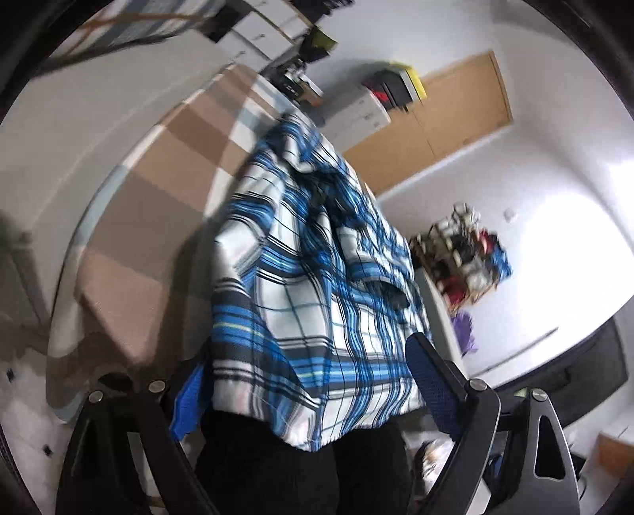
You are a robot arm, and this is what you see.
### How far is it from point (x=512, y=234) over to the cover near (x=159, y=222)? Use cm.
207.1 cm

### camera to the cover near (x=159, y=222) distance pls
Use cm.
Close to 9.9 cm.

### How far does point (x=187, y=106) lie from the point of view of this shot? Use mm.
The camera is 150 mm from point (x=187, y=106).

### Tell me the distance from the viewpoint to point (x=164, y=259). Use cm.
Point (x=164, y=259) sits about 9.5 cm away.

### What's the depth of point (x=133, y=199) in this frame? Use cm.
That's 8.9 cm.

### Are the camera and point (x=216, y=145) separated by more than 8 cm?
yep

